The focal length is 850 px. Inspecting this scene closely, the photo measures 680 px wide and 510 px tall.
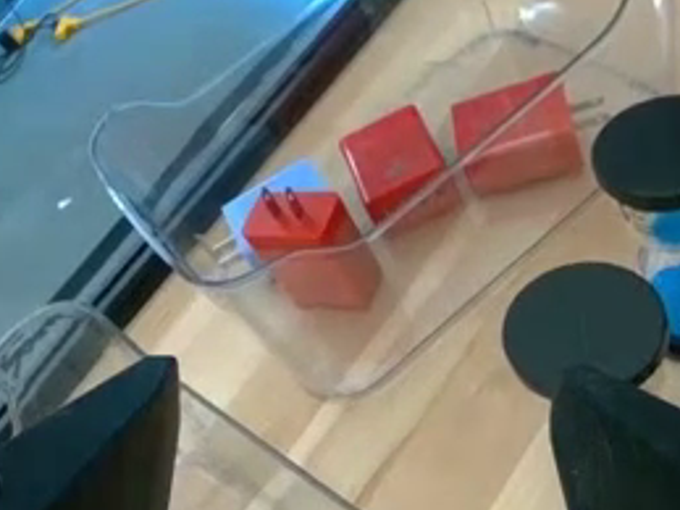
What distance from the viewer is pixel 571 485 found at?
0.102 meters

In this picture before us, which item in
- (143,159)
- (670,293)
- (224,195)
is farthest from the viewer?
(224,195)

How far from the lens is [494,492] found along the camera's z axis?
1.105ft

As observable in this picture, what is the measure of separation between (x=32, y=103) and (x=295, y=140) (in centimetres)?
231.1

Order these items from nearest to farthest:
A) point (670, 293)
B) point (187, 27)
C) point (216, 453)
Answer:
point (670, 293) → point (216, 453) → point (187, 27)

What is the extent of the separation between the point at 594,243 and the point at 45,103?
2443mm

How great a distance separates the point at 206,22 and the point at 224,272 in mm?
2163

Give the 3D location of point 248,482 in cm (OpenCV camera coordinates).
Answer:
(-4.2, 10.3, 38.4)

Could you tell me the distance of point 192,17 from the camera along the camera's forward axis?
2.550 metres

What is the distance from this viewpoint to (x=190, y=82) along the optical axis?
2.312 m

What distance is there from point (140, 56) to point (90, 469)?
258.4 cm

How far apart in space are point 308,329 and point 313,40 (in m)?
0.232

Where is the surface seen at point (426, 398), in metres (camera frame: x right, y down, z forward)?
(0.037, 0.063, 0.376)

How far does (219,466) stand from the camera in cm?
39.6

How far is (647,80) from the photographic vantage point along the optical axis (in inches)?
16.27

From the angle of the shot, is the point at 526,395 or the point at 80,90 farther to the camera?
the point at 80,90

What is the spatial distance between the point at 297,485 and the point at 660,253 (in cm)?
17.8

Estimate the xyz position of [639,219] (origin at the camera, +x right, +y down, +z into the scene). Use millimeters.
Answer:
(102, -12, 298)

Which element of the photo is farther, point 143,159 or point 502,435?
point 143,159

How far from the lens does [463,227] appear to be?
1.411 feet

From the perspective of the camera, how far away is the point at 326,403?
39.5 cm

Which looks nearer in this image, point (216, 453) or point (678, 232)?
point (678, 232)

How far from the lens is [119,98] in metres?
2.397
